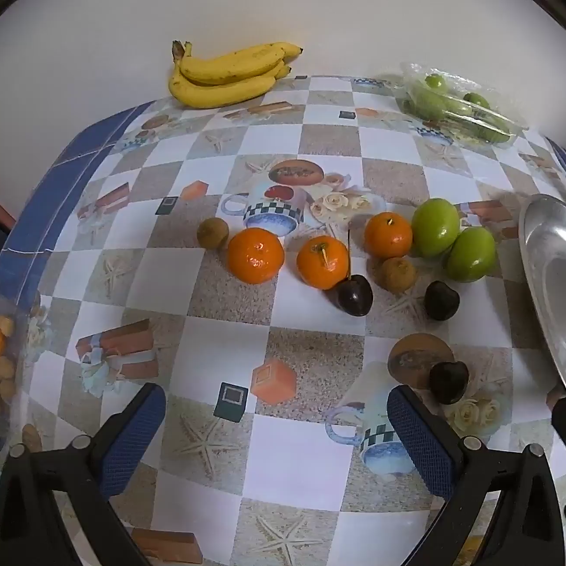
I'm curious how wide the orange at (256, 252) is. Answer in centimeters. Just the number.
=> 3.9
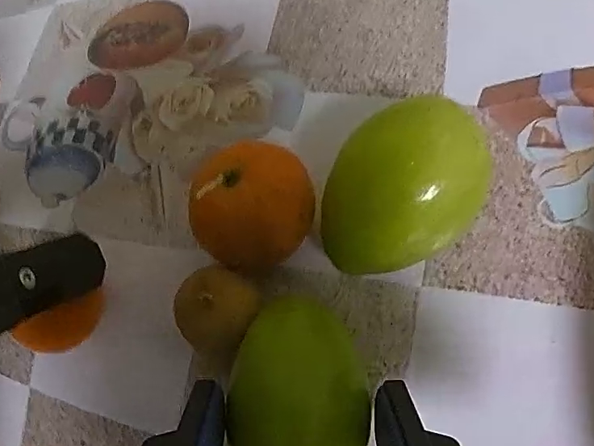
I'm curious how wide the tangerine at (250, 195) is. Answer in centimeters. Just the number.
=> 3.7
